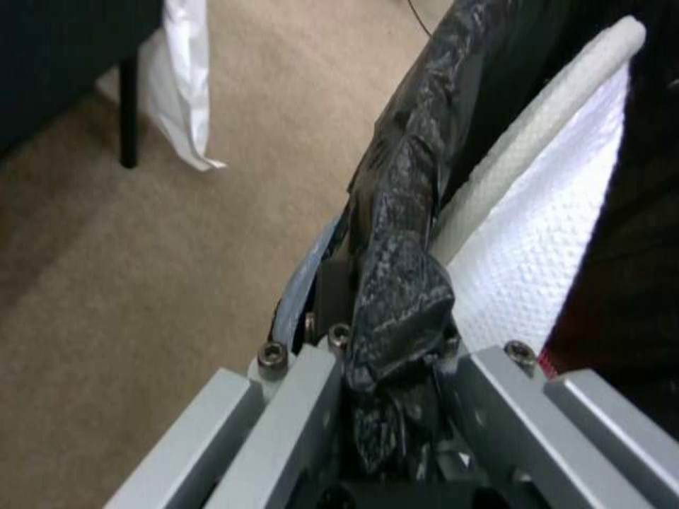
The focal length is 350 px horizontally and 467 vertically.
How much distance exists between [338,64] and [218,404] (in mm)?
1063

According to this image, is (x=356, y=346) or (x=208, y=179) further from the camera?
(x=208, y=179)

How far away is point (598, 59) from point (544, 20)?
0.083 ft

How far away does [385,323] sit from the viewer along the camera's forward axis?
0.088 m

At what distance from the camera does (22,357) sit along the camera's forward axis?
404 millimetres

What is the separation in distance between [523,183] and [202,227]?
556 millimetres

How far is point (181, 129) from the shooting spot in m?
0.567

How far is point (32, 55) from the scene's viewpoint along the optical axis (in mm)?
302

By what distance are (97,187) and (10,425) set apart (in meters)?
0.273

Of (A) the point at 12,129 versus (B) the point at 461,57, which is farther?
(A) the point at 12,129

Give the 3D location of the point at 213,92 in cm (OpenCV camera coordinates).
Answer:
(-27.3, -25.9, 74.5)

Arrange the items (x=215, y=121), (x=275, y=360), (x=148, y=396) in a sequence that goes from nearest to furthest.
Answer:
1. (x=275, y=360)
2. (x=148, y=396)
3. (x=215, y=121)

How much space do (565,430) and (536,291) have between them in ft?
0.225

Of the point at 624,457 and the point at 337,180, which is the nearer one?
the point at 624,457

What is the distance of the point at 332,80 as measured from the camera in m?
0.980

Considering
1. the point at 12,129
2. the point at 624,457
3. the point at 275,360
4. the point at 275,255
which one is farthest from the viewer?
the point at 275,255

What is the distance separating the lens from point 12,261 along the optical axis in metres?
0.442

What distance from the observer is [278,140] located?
768 mm

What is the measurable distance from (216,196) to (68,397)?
1.044 ft

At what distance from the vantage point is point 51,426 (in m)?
0.388

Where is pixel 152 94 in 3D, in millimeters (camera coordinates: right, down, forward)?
(-301, -189, 548)

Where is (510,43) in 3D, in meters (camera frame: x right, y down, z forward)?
(0.060, -0.055, 0.121)

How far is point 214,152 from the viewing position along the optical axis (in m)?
0.672
